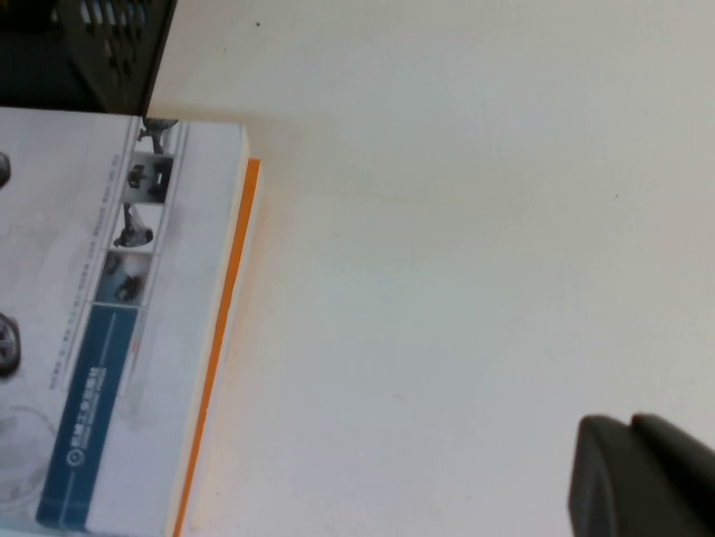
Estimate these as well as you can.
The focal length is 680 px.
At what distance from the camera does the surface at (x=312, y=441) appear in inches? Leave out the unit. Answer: 12.9
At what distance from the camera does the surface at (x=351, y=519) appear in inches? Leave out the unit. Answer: 12.3
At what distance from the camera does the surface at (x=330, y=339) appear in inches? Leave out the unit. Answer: 13.6
